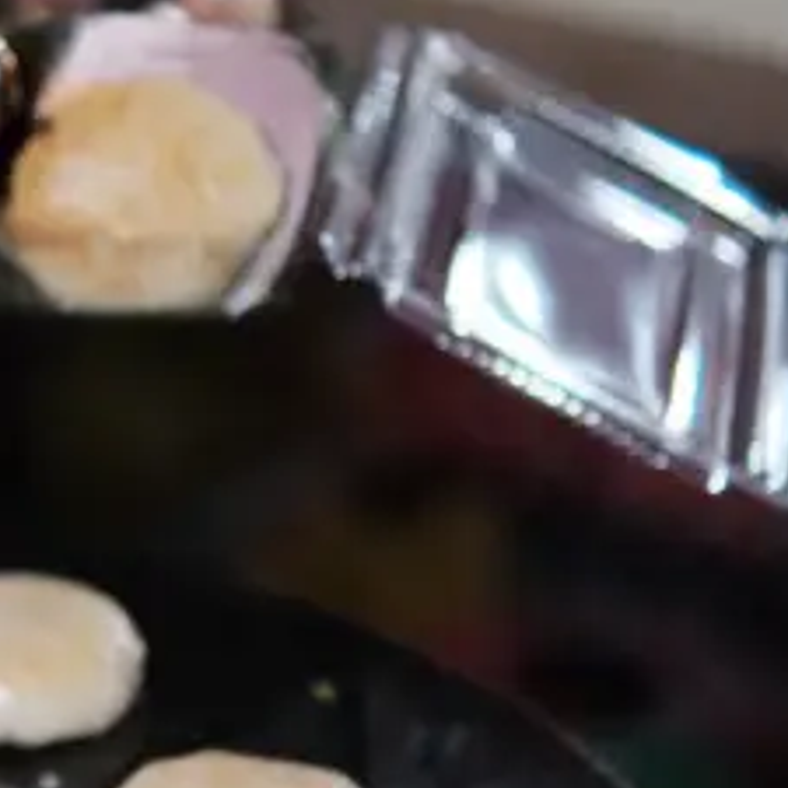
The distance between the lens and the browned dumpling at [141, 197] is 4 ft.
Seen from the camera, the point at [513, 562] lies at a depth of 5 ft.
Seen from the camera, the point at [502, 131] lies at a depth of 4 ft.
